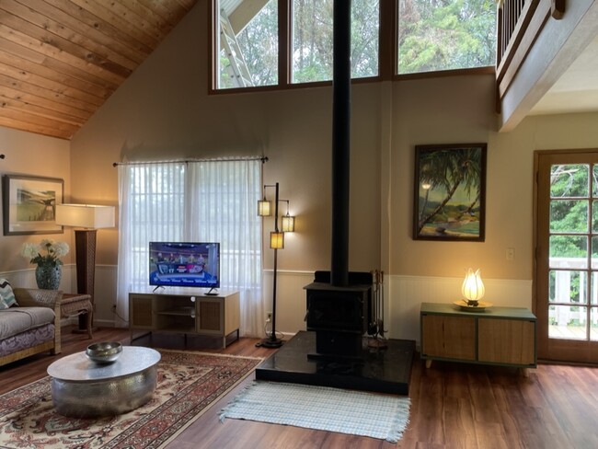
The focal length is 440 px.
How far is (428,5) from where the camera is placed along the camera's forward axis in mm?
4609

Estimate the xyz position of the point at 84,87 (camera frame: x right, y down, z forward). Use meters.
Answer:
(-2.51, -1.60, 5.15)

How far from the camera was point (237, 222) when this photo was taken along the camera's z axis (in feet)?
16.6

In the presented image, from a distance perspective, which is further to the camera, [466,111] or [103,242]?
[103,242]

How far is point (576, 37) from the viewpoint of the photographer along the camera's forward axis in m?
2.13

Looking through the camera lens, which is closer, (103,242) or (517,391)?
(517,391)

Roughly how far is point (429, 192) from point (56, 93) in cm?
424

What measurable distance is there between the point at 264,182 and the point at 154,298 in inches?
69.4

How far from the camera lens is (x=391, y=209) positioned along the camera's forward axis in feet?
15.2

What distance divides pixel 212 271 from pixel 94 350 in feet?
5.83

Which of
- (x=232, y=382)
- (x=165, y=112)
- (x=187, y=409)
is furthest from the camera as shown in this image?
(x=165, y=112)

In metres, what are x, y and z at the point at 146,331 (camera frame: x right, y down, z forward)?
(-1.78, 1.25, 5.14)

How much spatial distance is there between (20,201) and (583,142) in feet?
19.7

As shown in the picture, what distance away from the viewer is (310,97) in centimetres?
489

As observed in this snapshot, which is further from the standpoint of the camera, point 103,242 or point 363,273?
point 103,242

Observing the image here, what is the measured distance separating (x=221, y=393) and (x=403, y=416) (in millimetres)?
1397

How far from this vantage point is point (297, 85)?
4922 mm

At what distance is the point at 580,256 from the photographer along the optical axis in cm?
423

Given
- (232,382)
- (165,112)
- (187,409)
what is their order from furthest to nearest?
(165,112) > (232,382) > (187,409)

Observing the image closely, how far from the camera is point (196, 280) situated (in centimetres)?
486

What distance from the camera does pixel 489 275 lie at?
173 inches

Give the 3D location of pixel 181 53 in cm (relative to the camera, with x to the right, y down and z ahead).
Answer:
(-141, -205, 530)

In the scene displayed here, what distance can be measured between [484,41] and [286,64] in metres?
2.08
